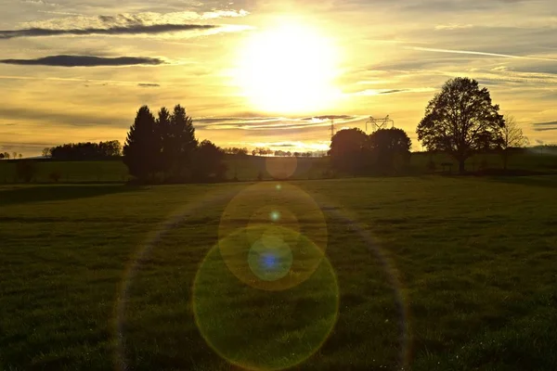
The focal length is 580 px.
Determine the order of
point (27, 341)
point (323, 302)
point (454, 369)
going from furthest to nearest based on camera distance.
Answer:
point (323, 302), point (27, 341), point (454, 369)

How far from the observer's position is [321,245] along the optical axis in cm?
2202

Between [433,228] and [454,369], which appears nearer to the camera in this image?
[454,369]

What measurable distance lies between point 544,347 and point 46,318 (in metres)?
9.11

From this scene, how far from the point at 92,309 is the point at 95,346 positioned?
8.59 feet

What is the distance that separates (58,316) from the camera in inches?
457

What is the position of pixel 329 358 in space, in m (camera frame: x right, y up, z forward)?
(0.77, -2.63, 8.75)

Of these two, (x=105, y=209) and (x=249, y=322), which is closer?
(x=249, y=322)

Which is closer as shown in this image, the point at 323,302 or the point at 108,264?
the point at 323,302

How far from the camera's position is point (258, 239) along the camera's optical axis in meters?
24.3

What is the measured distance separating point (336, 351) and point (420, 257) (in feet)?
33.3

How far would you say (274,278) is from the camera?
15289 millimetres

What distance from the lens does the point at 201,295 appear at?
13312mm

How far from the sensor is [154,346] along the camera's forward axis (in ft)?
31.4

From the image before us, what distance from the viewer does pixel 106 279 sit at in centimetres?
1577

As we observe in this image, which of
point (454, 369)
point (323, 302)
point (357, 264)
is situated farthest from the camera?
point (357, 264)

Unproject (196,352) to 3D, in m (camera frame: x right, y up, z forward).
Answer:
(-1.33, -2.72, 9.34)

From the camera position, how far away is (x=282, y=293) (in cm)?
1341

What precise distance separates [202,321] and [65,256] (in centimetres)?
1094

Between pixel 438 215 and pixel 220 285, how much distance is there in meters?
21.6

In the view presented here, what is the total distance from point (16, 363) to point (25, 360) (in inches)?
5.8

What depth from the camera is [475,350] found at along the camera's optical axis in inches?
346

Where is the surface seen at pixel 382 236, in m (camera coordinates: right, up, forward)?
(4.34, -2.16, 24.14)
